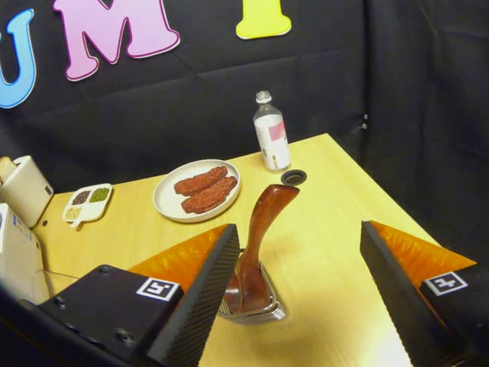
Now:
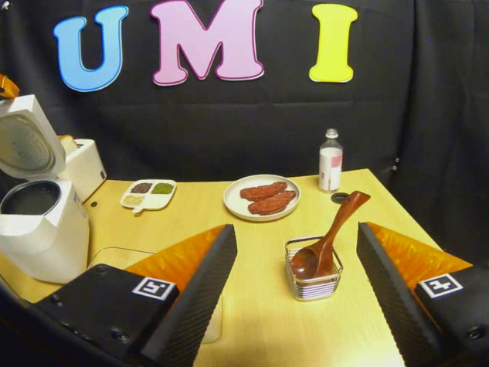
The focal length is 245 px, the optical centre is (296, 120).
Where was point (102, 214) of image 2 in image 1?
[51, 232]
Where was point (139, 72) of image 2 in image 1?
[53, 72]
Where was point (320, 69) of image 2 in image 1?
[249, 23]
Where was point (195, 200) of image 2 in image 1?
[129, 204]
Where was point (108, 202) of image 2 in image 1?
[55, 219]
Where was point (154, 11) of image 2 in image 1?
[56, 4]
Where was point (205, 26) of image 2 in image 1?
[108, 5]
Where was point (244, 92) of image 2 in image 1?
[163, 68]
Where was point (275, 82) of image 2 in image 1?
[196, 49]
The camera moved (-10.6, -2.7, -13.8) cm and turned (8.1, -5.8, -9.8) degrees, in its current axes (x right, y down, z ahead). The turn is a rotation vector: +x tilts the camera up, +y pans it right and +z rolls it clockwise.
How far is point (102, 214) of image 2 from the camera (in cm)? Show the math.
In image 1: (51, 232)
Lens distortion: too large to triangulate
Depth ≈ 45.4 cm
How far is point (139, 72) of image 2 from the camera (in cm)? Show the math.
In image 1: (53, 72)
Lens distortion: too large to triangulate
Depth ≈ 63.3 cm
